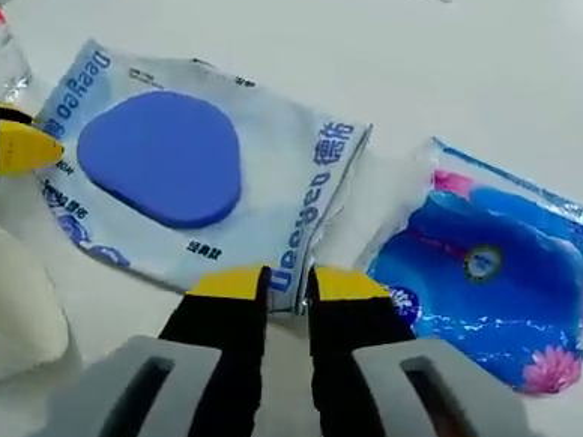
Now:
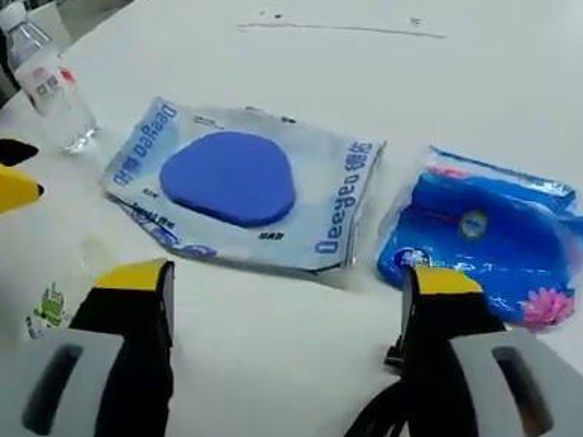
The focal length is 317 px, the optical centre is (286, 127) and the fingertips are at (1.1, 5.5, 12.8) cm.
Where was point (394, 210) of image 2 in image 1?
[381, 236]
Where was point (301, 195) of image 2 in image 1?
[249, 193]
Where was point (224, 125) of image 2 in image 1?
[164, 83]
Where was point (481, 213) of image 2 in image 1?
[494, 248]
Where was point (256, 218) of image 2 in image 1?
[186, 218]
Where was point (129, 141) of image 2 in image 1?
[52, 99]
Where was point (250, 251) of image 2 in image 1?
[173, 267]
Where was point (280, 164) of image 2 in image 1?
[226, 143]
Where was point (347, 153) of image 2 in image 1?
[319, 138]
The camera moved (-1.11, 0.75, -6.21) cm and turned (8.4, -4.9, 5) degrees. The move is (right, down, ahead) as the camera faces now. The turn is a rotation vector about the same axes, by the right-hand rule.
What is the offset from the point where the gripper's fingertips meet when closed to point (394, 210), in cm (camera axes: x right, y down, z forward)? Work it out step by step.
Same point in image 1: (381, 236)
Lens distortion: small
Without the rotation = (381, 236) rotated by (-8.4, 4.9, -5) degrees = (431, 285)
Shift in y = 285 - 210 = 75 px
Pixels from centre = 285 - 127 = 158 px
Depth = (focal length * move down - pixels from centre * move ahead) / shift = (317 * 0.75 - 158 * (-6.21)) / 75 = (237.75 - (-981.18)) / 75 = 1218.93 / 75 = 16.3 cm
Right of the camera ≈ 5.9 cm
Down from the camera ≈ 4.6 cm
Offset = (right, down, depth) - fingertips = (5.9, 4.6, 16.3) - (1.1, 5.5, 12.8) = (4.8, -0.9, 3.5) cm
Between the fingers? no
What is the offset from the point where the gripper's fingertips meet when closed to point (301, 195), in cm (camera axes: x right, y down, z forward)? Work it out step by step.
Same point in image 1: (249, 193)
Lens distortion: small
Without the rotation = (249, 193) rotated by (-8.4, 4.9, -5) degrees = (283, 245)
Shift in y = 245 - 195 = 50 px
Pixels from centre = 245 - 127 = 118 px
Depth = (focal length * move down - pixels from centre * move ahead) / shift = (317 * 0.75 - 118 * (-6.21)) / 50 = (237.75 - (-732.78)) / 50 = 970.53 / 50 = 19.4 cm
Right of the camera = (x - centre x) * depth / focal length = (301 - 286) * 19.4 / 317 = 0.9 cm
Down from the camera = (y - centre y) * depth / focal length = (195 - 127) * 19.4 / 317 = 4.2 cm
Offset = (right, down, depth) - fingertips = (0.9, 4.2, 19.4) - (1.1, 5.5, 12.8) = (-0.2, -1.3, 6.6) cm
Between the fingers? no
